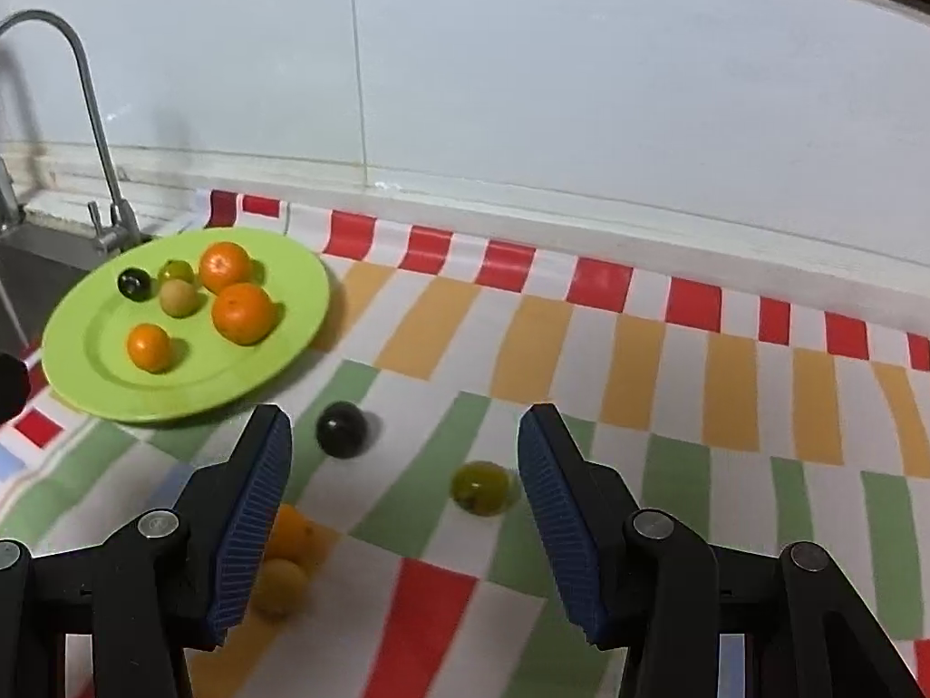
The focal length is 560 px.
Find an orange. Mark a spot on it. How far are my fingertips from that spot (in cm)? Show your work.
Where the fingertips would meet: pixel (409, 421), depth ≈ 12.9 cm
Orange: pixel (242, 313), depth ≈ 34.6 cm
Forward = object depth − fingertip depth = 34.6 − 12.9 = 21.7 cm
Right of the fingertips ≈ -10.5 cm
Down from the fingertips ≈ -0.7 cm
Distance = √(forward² + right² + down²) = √(21.7² + (-10.5)² + (-0.7)²) = 24.1 cm
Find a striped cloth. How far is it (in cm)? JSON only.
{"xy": [433, 684], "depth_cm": 18.1}
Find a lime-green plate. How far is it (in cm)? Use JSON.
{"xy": [91, 373], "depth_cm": 32.7}
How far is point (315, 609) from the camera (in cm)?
21.2
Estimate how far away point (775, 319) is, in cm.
34.8
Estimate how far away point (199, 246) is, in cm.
44.9
